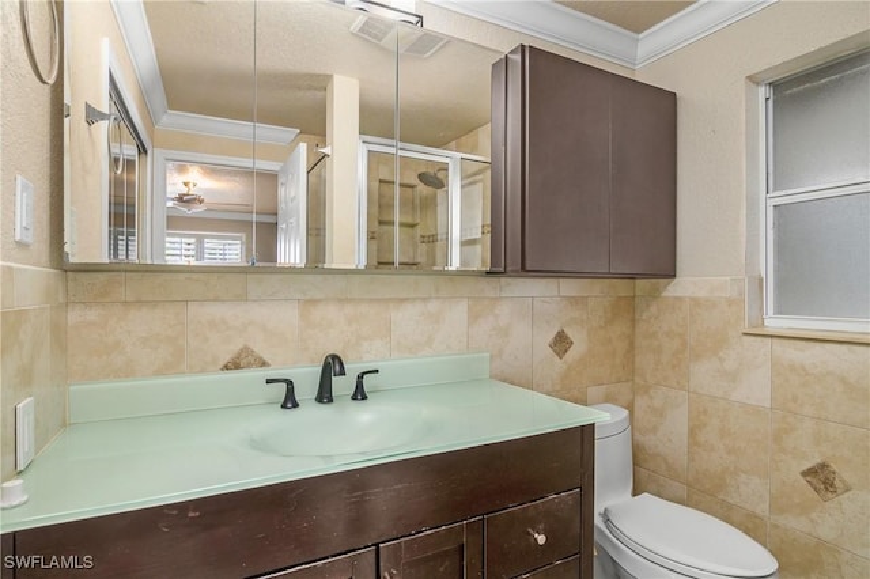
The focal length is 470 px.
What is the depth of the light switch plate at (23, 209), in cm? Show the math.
Opposite edges: (24, 177), (23, 244)
Physical size ≈ 12.4 cm
Apparent size = √((24 - 23)² + (244 - 177)²) = 67 px
Distance = focal length × physical size / apparent size = 470 × 12.4 / 67 = 87.0 cm
